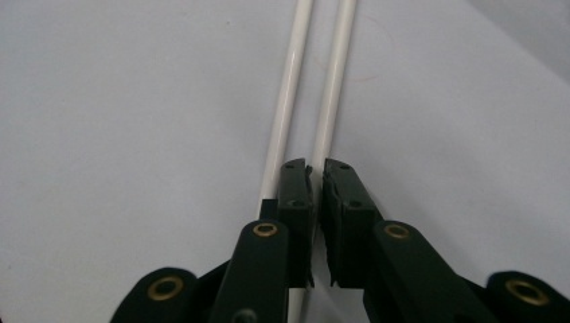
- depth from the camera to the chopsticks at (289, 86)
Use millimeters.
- Around 128mm
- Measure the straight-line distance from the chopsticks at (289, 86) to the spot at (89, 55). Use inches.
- Around 4in
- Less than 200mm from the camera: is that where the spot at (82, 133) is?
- Yes
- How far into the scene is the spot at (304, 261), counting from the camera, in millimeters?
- Around 72mm
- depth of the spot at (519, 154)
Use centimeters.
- Around 12cm
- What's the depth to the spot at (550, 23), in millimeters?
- Around 143mm
